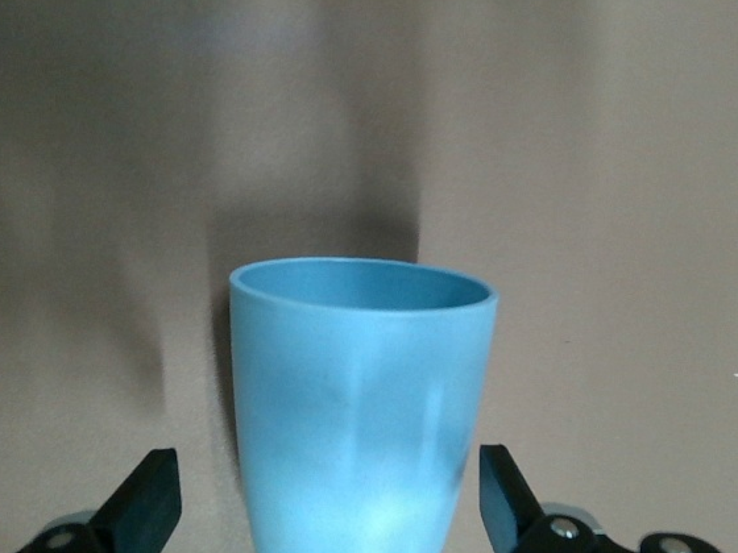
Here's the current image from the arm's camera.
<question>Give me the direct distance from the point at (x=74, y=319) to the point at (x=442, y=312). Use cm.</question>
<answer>12.2 cm.</answer>
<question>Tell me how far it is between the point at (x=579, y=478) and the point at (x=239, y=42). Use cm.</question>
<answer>22.9 cm.</answer>
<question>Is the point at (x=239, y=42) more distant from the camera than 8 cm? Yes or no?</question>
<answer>Yes.</answer>
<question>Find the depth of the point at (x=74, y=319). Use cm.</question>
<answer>16.7 cm.</answer>
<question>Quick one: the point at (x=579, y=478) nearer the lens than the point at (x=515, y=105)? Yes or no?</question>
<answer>No.</answer>
